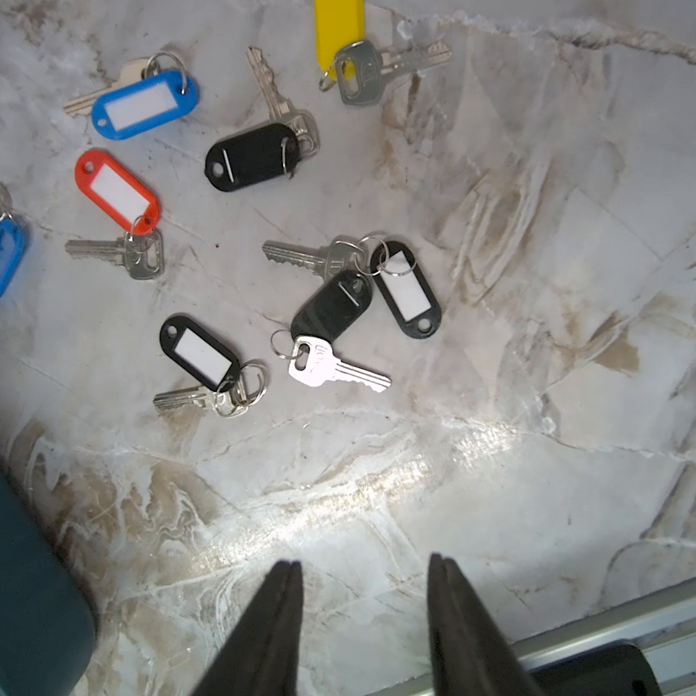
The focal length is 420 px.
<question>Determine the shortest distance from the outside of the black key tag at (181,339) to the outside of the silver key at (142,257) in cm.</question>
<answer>2.1</answer>
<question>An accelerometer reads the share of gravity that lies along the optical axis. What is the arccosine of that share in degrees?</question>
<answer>13</answer>
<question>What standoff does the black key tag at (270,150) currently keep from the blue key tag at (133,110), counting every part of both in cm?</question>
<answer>1.7</answer>
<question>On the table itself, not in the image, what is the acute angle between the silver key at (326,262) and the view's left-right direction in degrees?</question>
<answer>3</answer>
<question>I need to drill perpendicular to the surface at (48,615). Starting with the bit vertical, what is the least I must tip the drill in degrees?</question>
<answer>80</answer>
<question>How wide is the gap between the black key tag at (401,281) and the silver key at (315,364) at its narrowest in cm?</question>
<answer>2.4</answer>
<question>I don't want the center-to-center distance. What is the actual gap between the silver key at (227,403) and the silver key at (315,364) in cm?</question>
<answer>2.6</answer>
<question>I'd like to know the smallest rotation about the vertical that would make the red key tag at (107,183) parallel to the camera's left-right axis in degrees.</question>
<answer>38</answer>
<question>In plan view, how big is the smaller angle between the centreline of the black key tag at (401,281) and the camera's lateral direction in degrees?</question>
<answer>60</answer>
